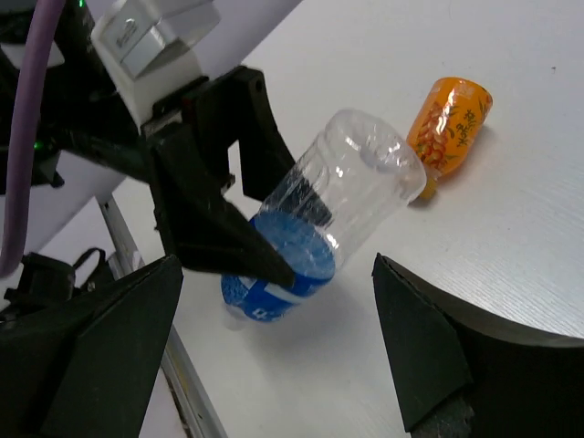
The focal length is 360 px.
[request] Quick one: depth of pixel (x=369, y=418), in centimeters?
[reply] Approximately 31 centimeters
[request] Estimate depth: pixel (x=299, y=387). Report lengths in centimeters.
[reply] Approximately 35 centimeters
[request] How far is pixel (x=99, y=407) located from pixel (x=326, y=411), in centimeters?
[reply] Approximately 29 centimeters
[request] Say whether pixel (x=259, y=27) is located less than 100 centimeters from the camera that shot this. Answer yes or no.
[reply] Yes
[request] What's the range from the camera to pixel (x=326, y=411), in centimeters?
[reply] Approximately 33 centimeters
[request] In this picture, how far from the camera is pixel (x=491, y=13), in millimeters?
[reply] Approximately 469 millimeters
